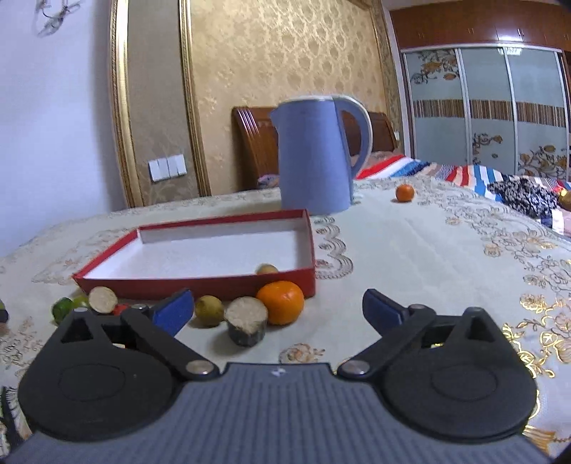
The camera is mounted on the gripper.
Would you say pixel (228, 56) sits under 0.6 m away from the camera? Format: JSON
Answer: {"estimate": false}
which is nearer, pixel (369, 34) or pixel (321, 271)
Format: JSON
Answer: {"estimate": "pixel (321, 271)"}
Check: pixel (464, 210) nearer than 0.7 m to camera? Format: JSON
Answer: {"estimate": true}
